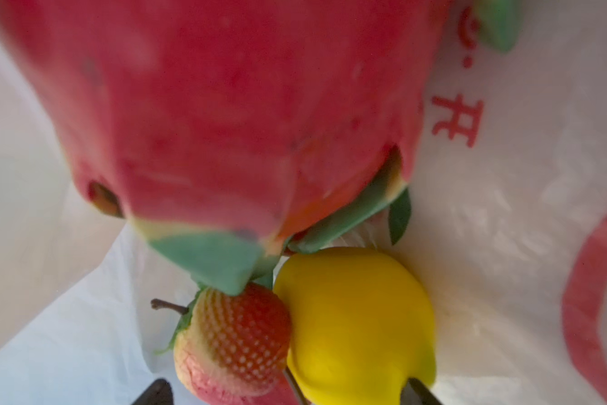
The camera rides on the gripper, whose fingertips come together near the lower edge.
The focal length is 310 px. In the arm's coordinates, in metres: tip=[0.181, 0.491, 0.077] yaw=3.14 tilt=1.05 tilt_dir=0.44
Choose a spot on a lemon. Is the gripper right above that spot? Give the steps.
Lemon: pixel (359, 304)
Spot straight below the gripper: (421, 296)
Error right in the picture ≈ -0.006 m
Error up in the picture ≈ 0.015 m, ignoring height (the point only appears below the landing spot because of the viewpoint)
Picture right, in the arm's axes = (cos(yaw), sin(yaw)) = (cos(3.14), sin(3.14)) = (-1.000, 0.002)
Picture up, in the arm's axes = (-sin(yaw), cos(yaw)) = (-0.002, -1.000)
Move = error right × picture right + error up × picture up = -0.006 × (-1.000, 0.002) + 0.015 × (-0.002, -1.000) = (0.006, -0.015) m
Goal = tip + move = (0.181, 0.491) + (0.006, -0.015) = (0.187, 0.476) m
Length of the move = √(0.006² + (-0.015)²) = 0.016 m
Lined up (within 0.02 m)? 0.016 < 0.02, so yes
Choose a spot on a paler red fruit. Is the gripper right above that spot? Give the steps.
Paler red fruit: pixel (232, 346)
Spot straight below the gripper: (421, 296)
Error right in the picture ≈ -0.019 m
Error up in the picture ≈ 0.008 m, ignoring height (the point only appears below the landing spot because of the viewpoint)
Picture right, in the arm's axes = (cos(yaw), sin(yaw)) = (cos(3.14), sin(3.14)) = (-1.000, 0.002)
Picture up, in the arm's axes = (-sin(yaw), cos(yaw)) = (-0.002, -1.000)
Move = error right × picture right + error up × picture up = -0.019 × (-1.000, 0.002) + 0.008 × (-0.002, -1.000) = (0.019, -0.008) m
Goal = tip + move = (0.181, 0.491) + (0.019, -0.008) = (0.200, 0.483) m
Length of the move = √(0.019² + (-0.008)²) = 0.021 m
Lined up (within 0.02 m)? 0.021 ≥ 0.02, so no
